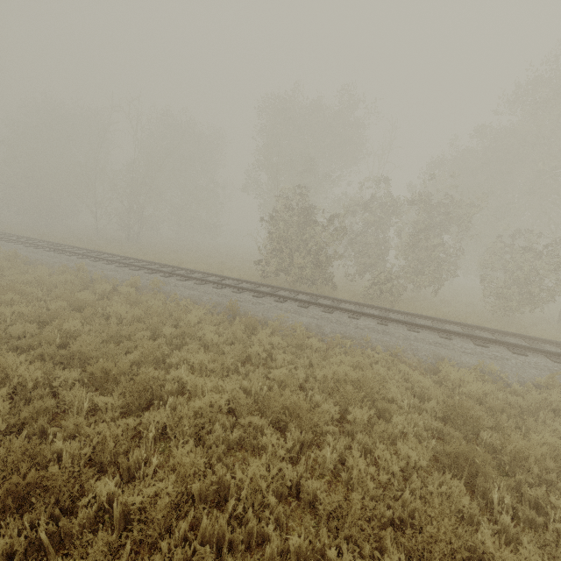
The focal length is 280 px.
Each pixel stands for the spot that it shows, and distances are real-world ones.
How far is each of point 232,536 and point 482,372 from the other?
24.8 ft

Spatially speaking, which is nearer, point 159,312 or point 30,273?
point 159,312

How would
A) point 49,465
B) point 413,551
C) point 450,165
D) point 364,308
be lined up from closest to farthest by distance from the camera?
point 413,551, point 49,465, point 364,308, point 450,165

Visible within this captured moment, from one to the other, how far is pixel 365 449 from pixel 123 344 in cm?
589

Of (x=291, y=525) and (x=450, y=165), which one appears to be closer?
(x=291, y=525)

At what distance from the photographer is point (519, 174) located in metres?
22.3

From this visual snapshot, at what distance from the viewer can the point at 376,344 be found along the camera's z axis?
8609mm

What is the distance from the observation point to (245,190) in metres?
29.8

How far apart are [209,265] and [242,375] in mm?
14856

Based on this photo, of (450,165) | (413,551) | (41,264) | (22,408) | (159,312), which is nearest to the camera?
(413,551)

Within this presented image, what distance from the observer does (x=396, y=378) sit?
22.5ft

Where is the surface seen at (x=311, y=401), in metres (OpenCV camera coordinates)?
(0.64, 2.49, 5.75)

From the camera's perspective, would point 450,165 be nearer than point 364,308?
No

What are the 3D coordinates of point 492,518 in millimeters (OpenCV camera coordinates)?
(2852, 3206, 3779)

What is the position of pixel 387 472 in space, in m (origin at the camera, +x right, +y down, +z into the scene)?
(1.56, 2.82, 4.11)

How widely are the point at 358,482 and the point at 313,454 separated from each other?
0.73 metres

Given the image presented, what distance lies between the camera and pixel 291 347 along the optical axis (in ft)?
25.9

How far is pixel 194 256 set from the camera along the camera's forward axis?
81.2 ft

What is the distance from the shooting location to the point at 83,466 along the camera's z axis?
3.65 metres
